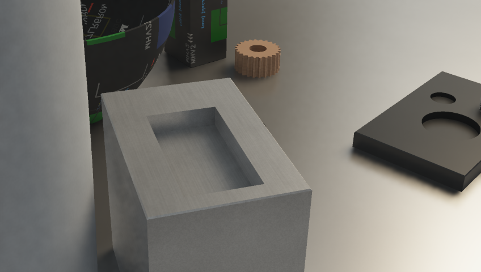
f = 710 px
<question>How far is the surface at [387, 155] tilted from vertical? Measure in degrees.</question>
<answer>Approximately 0 degrees.</answer>
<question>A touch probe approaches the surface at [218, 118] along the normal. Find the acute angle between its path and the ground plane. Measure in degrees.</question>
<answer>Approximately 1 degree.</answer>
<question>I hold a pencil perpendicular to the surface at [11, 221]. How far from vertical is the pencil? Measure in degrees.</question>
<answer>Approximately 89 degrees.</answer>
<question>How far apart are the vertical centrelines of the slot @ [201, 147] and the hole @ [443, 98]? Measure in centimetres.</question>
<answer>Approximately 22.4 cm.</answer>
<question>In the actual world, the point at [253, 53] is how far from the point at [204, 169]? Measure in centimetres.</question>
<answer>Approximately 23.3 cm.</answer>
